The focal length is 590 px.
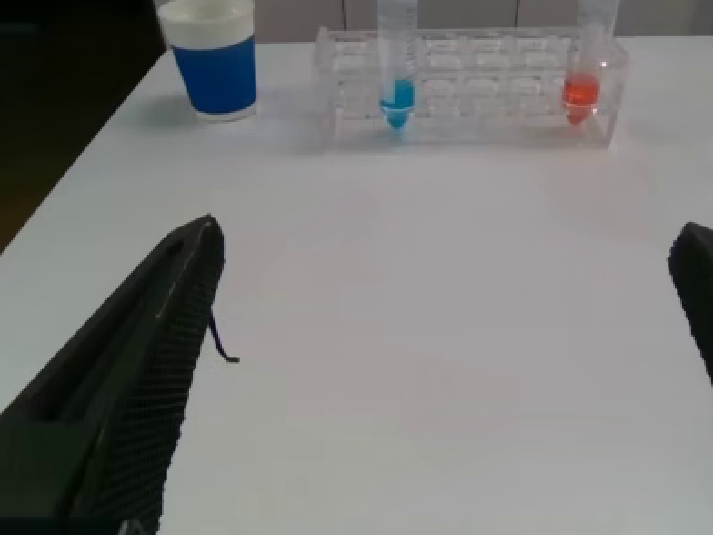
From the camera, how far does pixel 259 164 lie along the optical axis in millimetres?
470

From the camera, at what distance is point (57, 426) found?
0.07 m

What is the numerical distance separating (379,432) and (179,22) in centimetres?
36.2

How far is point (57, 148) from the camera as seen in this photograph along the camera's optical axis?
7.013 ft

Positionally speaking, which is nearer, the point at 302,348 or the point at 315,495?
the point at 315,495

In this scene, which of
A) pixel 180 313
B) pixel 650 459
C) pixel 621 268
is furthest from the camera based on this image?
pixel 621 268

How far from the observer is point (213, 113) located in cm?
52.3

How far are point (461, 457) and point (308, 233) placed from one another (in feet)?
0.62

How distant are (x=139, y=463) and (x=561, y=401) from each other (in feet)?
0.81

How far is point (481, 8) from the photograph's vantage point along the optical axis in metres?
1.31

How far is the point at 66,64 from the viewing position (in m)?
2.71

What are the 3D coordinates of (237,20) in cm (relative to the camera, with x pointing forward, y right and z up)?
(47.2, -9.4, 19.7)

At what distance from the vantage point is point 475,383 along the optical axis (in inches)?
11.85

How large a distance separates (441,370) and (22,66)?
118.65 inches

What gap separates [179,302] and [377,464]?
7.70 inches

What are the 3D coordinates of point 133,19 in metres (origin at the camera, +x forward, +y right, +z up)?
(3.107, -1.157, 1.296)

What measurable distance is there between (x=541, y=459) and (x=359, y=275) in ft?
0.51

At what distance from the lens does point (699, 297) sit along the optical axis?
10.2cm

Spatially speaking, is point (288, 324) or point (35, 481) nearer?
point (35, 481)

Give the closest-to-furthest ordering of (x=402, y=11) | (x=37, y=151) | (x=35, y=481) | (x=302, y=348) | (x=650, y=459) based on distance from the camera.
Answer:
(x=35, y=481)
(x=650, y=459)
(x=302, y=348)
(x=402, y=11)
(x=37, y=151)

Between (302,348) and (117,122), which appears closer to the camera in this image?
(302,348)

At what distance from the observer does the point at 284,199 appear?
43.2 cm

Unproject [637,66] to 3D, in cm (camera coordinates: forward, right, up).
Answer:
(57.0, 28.3, 20.2)
